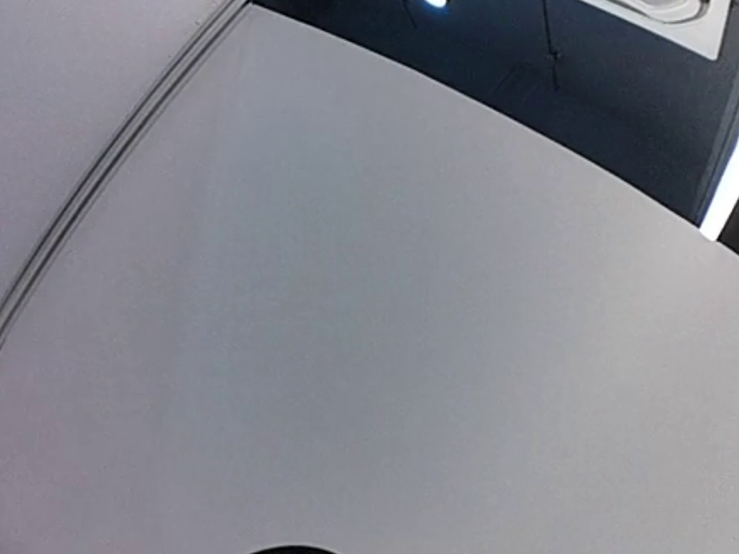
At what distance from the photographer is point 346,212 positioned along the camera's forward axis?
27.25 inches

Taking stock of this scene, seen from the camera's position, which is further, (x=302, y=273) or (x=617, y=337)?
(x=302, y=273)

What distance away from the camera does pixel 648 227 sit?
56.5cm

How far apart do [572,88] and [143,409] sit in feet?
13.479

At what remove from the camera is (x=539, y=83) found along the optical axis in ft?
13.877

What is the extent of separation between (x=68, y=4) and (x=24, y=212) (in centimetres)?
32.4

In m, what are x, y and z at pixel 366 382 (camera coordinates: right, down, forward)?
(-0.003, 0.112, 0.617)

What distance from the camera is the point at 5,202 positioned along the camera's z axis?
756mm

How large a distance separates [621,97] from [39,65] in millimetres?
3877

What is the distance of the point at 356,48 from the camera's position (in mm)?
772

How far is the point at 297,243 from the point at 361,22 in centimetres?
478.9

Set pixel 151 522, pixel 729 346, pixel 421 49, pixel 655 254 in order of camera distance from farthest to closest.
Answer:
pixel 421 49, pixel 151 522, pixel 655 254, pixel 729 346

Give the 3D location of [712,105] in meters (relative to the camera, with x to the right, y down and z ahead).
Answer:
(2.139, -1.083, 3.115)

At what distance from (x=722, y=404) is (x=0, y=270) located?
0.994m

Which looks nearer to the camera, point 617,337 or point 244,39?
point 617,337

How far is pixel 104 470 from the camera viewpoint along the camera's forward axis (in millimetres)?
691

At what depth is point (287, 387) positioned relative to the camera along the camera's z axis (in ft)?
2.118

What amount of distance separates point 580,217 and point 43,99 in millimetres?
729

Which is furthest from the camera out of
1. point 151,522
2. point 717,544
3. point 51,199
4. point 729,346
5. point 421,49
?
point 421,49

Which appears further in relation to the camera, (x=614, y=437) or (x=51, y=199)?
(x=51, y=199)

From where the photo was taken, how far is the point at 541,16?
3.544 metres

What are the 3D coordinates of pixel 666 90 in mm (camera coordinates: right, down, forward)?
(1918, -1217, 3318)

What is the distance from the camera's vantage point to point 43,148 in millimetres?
766
